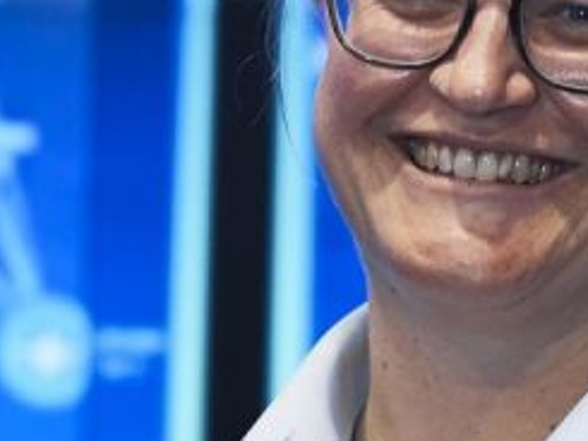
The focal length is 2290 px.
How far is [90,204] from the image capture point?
2.95m

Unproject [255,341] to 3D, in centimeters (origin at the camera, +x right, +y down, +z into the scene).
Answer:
(-5, 15, 292)

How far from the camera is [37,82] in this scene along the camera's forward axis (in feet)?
9.75

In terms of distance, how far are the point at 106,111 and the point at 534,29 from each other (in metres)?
1.68

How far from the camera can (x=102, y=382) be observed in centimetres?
295

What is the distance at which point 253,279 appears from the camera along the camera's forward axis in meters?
2.91

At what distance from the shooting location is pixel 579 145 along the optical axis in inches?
52.0

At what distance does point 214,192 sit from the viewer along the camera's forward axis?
2.92m

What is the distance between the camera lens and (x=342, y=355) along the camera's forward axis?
154cm

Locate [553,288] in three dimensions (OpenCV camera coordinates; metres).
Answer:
(0.15, 0.04, 1.35)

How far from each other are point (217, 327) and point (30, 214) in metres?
0.29

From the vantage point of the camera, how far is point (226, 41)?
9.59 feet

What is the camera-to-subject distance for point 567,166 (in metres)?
1.33

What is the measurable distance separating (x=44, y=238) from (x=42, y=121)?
15cm

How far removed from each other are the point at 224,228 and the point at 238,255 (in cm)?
4

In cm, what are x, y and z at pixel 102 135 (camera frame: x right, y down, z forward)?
(-25, -11, 294)
